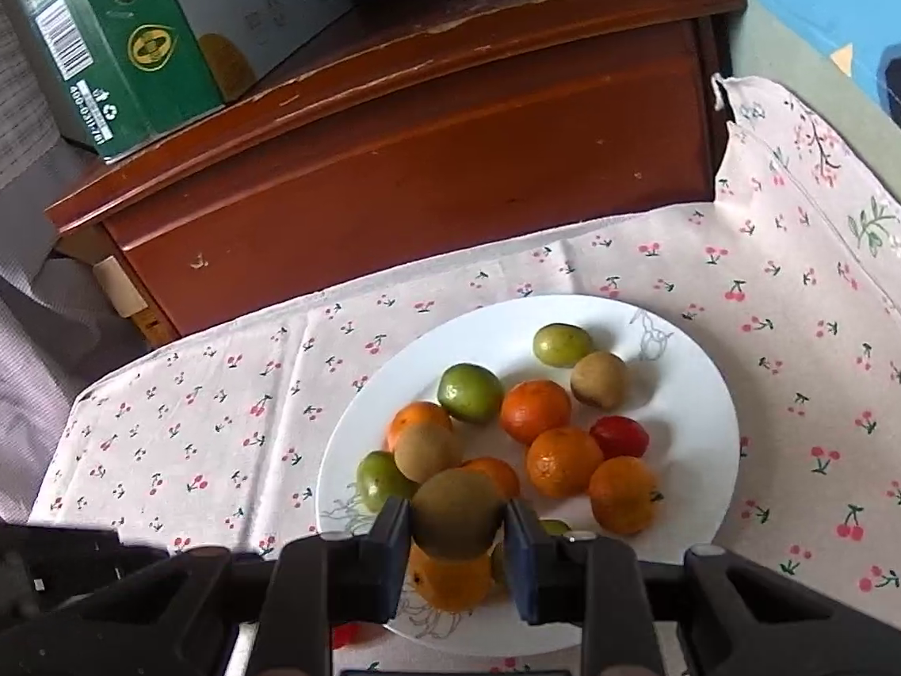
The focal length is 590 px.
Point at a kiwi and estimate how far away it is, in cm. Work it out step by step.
Position in the image: (455, 505)
Edge pixels: (446, 559), (463, 469)
Span in the image = √((463 − 446)² + (559 − 469)²) = 92 px
Physical span ≈ 2.3 cm
Distance from the camera = focal length × physical span ÷ span in the image = 590 × 2.3 ÷ 92 = 14.8 cm
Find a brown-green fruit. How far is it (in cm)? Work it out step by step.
Position in the image: (429, 448)
Edge pixels: (395, 464), (454, 435)
Span in the image = √((454 − 395)² + (464 − 435)²) = 66 px
Physical span ≈ 3.0 cm
Distance from the camera = focal length × physical span ÷ span in the image = 590 × 3.0 ÷ 66 = 26.8 cm
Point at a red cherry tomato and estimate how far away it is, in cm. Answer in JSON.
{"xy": [618, 433], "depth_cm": 25.0}
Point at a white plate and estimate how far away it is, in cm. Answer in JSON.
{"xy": [680, 398], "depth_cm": 26.6}
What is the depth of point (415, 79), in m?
0.306
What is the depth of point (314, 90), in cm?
30.7
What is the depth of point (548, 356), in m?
0.303
